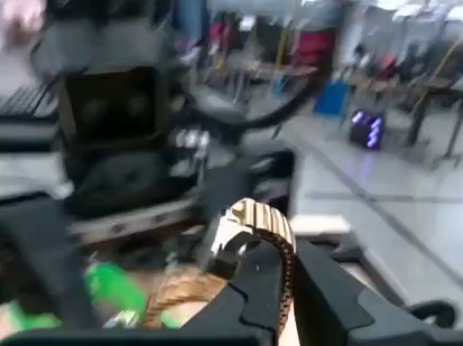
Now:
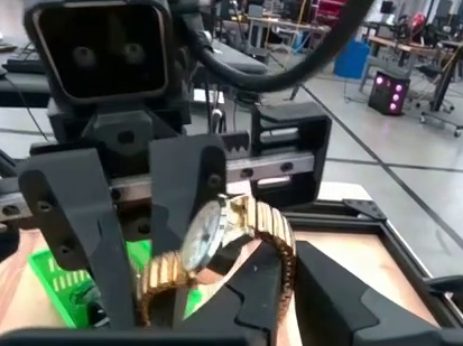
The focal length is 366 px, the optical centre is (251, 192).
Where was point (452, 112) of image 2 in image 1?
[428, 145]
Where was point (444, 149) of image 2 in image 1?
[424, 180]
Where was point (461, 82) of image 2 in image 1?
[434, 116]
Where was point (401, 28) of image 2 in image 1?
[374, 70]
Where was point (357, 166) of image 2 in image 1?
[341, 201]
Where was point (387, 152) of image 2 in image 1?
[370, 186]
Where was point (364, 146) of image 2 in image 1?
[347, 181]
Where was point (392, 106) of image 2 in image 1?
[371, 142]
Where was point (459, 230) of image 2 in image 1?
[445, 259]
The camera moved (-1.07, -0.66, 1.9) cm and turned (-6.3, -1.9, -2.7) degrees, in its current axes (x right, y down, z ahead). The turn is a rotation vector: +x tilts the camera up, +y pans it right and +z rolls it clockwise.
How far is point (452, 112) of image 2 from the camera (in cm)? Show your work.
Same point in image 1: (428, 145)
Lens distortion: small
With the camera's turn undone = (428, 145) rotated by (6.3, 1.9, 2.7) degrees = (450, 111)
Parallax in x = 450 − 452 = -2 px, too small to triangulate
Estimated depth ≈ 506.9 cm
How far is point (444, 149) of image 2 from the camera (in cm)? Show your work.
Same point in image 1: (424, 180)
Lens distortion: small
With the camera's turn undone = (424, 180) rotated by (6.3, 1.9, 2.7) degrees = (442, 148)
Parallax in x = 442 − 444 = -2 px, too small to triangulate
Estimated depth ≈ 392.2 cm
